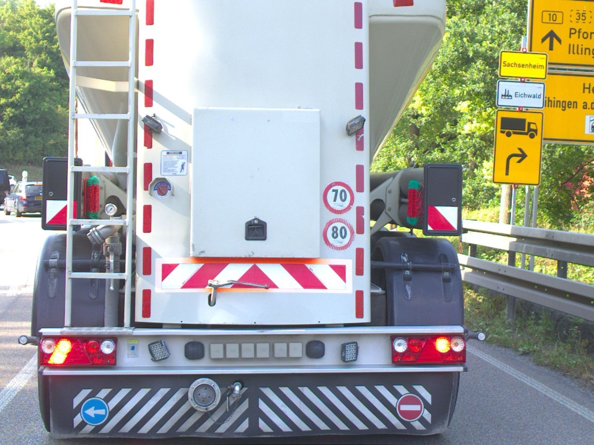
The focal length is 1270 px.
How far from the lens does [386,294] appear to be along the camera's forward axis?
8012 mm

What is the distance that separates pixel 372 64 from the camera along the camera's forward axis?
7461mm

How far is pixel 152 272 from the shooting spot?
284 inches

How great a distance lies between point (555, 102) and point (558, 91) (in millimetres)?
1644

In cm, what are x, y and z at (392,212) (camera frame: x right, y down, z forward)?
(68, -7, 898)

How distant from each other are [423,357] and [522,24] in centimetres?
1684

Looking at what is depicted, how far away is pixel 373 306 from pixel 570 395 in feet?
10.6

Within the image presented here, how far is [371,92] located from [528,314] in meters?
7.04

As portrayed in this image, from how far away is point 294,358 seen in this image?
7226mm

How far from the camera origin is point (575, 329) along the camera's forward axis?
12.4 metres

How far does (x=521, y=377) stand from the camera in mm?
10731

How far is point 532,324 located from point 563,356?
7.29 ft

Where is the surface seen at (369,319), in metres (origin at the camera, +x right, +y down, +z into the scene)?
(0.41, 0.55, 7.22)

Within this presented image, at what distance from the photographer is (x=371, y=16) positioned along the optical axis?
24.3 feet

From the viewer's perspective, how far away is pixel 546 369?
11.2 m

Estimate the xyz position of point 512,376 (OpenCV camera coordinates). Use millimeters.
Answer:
(1831, 1305, 10796)

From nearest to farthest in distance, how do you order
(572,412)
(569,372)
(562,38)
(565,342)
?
(572,412)
(569,372)
(565,342)
(562,38)

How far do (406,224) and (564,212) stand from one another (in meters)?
23.7

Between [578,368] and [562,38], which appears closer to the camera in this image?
[578,368]

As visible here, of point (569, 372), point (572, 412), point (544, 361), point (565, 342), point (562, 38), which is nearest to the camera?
point (572, 412)

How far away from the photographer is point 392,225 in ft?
28.0

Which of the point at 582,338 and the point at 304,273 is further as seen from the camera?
the point at 582,338

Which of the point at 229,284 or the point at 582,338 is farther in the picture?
the point at 582,338
